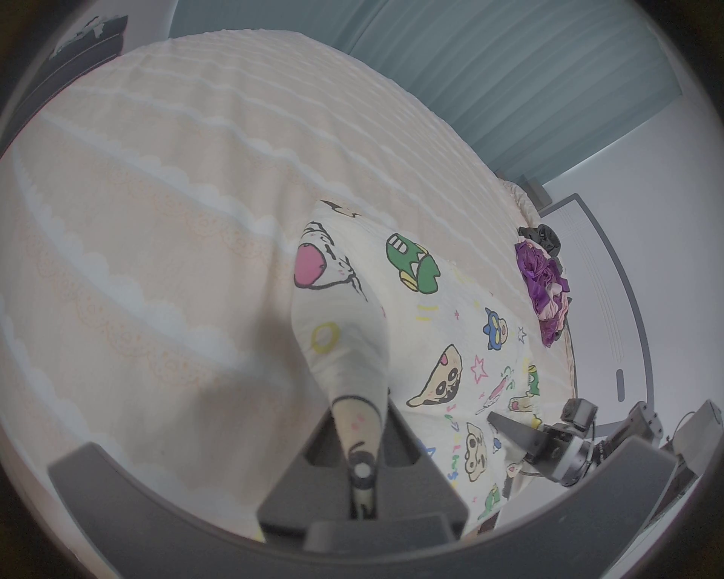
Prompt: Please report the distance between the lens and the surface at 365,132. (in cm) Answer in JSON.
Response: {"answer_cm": 24}

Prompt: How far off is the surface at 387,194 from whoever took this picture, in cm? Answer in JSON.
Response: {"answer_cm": 20}

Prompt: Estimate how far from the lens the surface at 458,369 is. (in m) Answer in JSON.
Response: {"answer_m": 0.12}

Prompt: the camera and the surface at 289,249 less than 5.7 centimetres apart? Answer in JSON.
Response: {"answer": false}

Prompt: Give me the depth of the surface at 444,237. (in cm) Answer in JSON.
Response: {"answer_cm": 24}

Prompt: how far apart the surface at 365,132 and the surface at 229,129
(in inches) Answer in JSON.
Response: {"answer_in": 8}

